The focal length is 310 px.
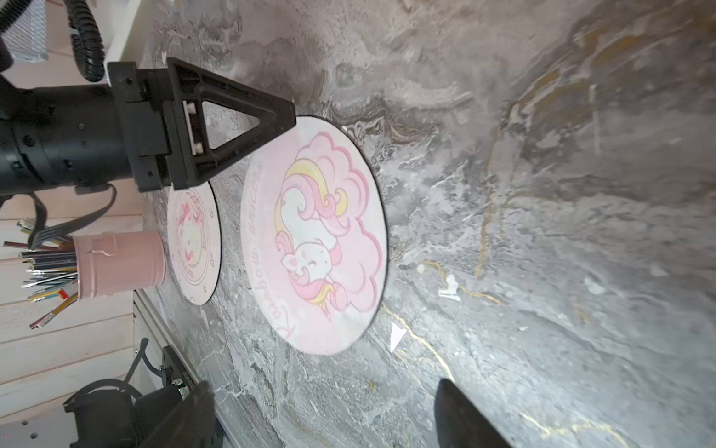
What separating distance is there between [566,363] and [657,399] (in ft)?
0.091

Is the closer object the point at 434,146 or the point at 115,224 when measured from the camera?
the point at 434,146

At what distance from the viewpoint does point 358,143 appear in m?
0.212

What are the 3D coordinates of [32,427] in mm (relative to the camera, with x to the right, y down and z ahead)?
(-325, 190, 277)

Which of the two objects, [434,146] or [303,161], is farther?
[303,161]

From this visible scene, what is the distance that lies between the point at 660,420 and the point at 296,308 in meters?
0.219

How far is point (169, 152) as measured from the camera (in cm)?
17.0

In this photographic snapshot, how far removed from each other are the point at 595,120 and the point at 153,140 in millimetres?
214

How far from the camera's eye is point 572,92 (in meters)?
0.137

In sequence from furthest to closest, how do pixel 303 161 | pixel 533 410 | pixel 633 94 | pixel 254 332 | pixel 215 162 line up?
pixel 254 332 → pixel 303 161 → pixel 215 162 → pixel 533 410 → pixel 633 94

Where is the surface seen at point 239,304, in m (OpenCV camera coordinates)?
(-0.135, 0.084, 0.335)

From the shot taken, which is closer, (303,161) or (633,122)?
(633,122)

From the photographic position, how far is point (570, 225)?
14.1 centimetres

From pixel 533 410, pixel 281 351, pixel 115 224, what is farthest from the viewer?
pixel 115 224

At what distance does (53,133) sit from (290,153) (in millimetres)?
152

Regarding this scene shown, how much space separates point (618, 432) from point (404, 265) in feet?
0.365

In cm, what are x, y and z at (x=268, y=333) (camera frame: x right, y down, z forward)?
(-9.1, 10.2, 30.0)

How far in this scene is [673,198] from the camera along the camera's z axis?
0.122 m

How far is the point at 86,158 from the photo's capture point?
6.46 inches

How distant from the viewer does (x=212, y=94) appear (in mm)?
185

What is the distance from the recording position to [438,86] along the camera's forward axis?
174 mm

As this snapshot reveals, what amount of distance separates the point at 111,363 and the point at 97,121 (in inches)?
27.53

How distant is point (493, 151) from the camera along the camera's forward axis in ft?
0.519
